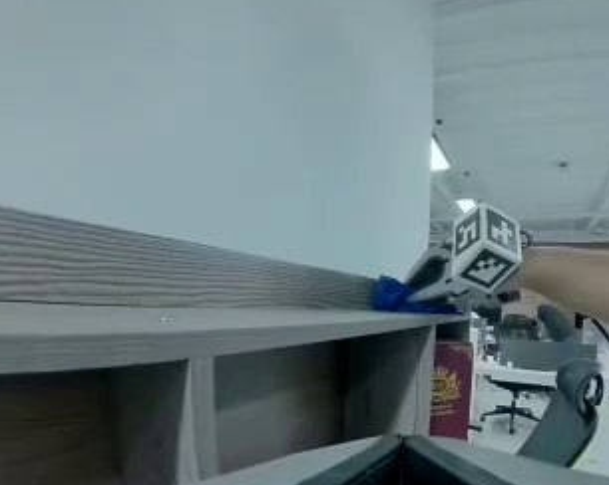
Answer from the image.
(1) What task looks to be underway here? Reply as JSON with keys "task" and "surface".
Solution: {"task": "wiping with a blue cloth", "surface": "top of a grey wooden shelf unit"}
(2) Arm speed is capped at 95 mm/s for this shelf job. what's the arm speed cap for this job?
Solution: 95 mm/s
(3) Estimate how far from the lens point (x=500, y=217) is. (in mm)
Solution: 316 mm
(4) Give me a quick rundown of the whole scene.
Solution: A grey wood-grain shelf unit with open compartments stands against a pale wall. On the right, an arm with a marker cube on its gripper holds a blue cloth on the shelf top, and a dark red item with a gold emblem stands below. Behind that is an office with desks, chairs and ceiling lights.
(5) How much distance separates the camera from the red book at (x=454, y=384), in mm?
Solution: 454 mm
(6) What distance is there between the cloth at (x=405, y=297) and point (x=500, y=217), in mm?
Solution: 188 mm
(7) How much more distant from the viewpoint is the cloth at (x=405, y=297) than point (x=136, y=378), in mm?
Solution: 281 mm
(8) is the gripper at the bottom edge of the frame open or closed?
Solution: looks closed
